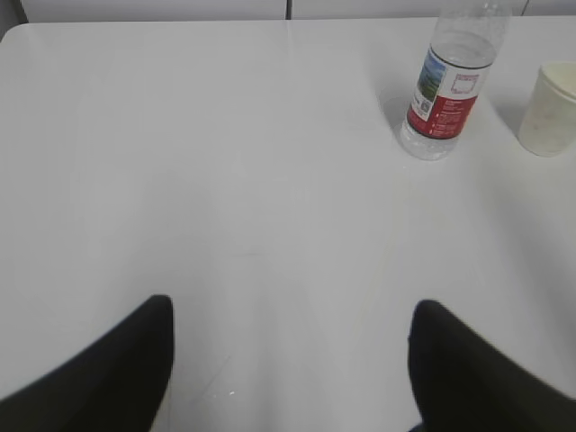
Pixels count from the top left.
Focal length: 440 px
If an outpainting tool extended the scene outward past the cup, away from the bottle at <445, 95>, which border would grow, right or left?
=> Right.
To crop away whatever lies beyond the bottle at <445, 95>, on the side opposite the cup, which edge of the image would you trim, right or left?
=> Left.
